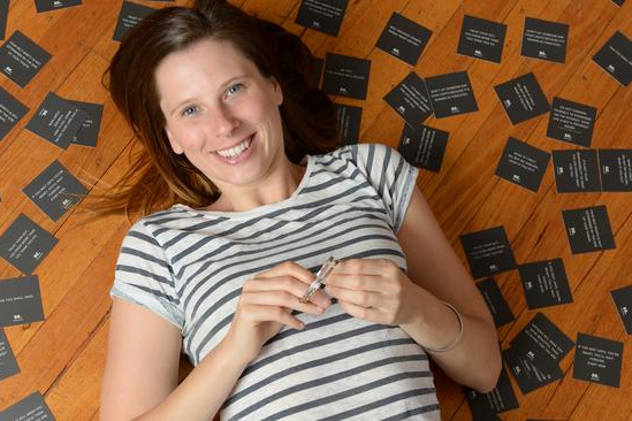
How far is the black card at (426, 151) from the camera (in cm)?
210.2
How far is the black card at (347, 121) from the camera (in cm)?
210.9
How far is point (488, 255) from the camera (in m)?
2.039
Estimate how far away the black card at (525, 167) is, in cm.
210.0
